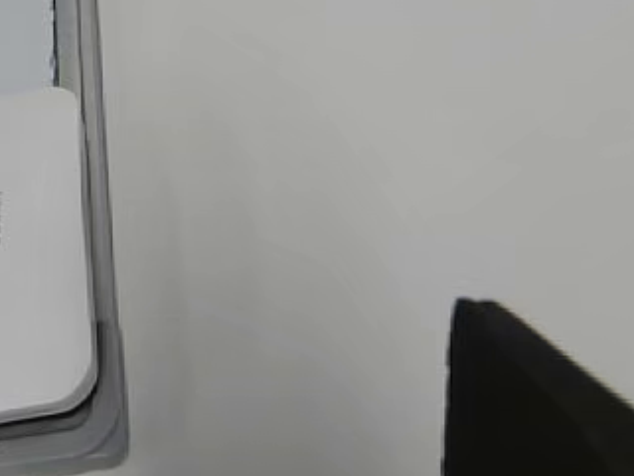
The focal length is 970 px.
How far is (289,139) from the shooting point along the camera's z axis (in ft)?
1.320

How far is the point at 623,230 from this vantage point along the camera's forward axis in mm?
391

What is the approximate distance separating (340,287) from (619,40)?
0.179 metres

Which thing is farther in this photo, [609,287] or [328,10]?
[328,10]

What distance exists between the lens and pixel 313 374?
0.350 meters

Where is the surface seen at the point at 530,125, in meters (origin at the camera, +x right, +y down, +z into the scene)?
(0.088, -0.047, 0.415)

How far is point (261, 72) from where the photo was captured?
0.420 m

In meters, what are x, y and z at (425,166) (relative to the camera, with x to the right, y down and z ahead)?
(0.044, -0.029, 0.400)

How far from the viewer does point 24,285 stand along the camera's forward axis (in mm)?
317

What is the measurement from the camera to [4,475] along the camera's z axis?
31.6 centimetres

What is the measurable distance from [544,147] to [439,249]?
6.9cm

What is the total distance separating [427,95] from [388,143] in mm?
32

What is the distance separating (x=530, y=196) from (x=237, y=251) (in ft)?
0.388

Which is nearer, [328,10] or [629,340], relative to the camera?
[629,340]

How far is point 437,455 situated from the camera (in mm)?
339

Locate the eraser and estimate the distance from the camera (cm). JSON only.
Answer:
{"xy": [4, 251], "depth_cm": 32.5}

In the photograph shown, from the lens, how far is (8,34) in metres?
0.417
